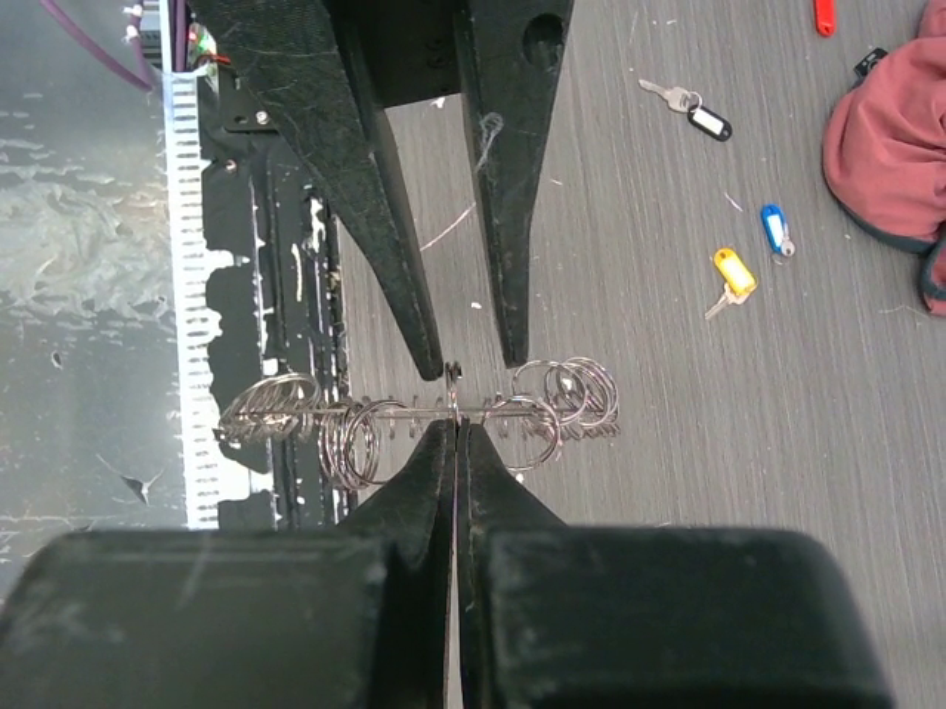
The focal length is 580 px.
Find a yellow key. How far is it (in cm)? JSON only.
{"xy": [741, 279], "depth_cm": 53.7}
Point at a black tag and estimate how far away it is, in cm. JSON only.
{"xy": [868, 62], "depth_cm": 57.9}
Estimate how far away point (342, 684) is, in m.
0.034
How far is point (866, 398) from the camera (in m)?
0.553
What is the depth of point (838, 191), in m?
0.548
